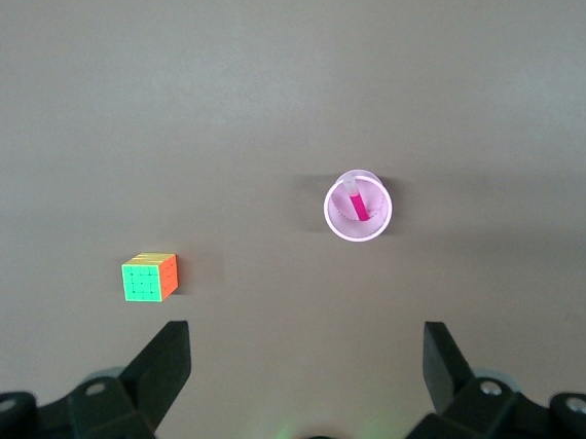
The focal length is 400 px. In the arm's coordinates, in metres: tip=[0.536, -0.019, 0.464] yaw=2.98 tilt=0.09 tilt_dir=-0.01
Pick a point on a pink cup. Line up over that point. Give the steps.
Pink cup: at (343, 222)
Going straight down, the gripper lands at: (352, 206)
Error right in the image ≈ -0.012 m
Error up in the image ≈ -0.020 m
Image right, in the arm's axes = (cos(yaw), sin(yaw)) = (cos(2.98), sin(2.98)) = (-0.987, 0.161)
Image up, in the arm's axes = (-sin(yaw), cos(yaw)) = (-0.161, -0.987)
Move = error right · image right + error up · image up = -0.012 · (-0.987, 0.161) + (-0.020) · (-0.161, -0.987) = (0.015, 0.018) m
Target = tip + move = (0.536, -0.019) + (0.015, 0.018) = (0.551, -0.001) m
Length of the move = √(0.015² + 0.018²) = 0.023 m
Lined up to begin with (within 0.02 m)? 0.023 ≥ 0.02, so no
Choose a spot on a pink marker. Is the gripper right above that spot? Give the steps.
Pink marker: at (351, 182)
Going straight down, the gripper lands at: (352, 206)
Error right in the image ≈ 0.003 m
Error up in the image ≈ 0.044 m
Image right, in the arm's axes = (cos(yaw), sin(yaw)) = (cos(2.98), sin(2.98)) = (-0.987, 0.161)
Image up, in the arm's axes = (-sin(yaw), cos(yaw)) = (-0.161, -0.987)
Move = error right · image right + error up · image up = 0.003 · (-0.987, 0.161) + 0.044 · (-0.161, -0.987) = (-0.010, -0.043) m
Target = tip + move = (0.536, -0.019) + (-0.010, -0.043) = (0.526, -0.062) m
Length of the move = √((-0.010)² + (-0.043)²) = 0.044 m
Lined up (within 0.02 m)? 0.044 ≥ 0.02, so no
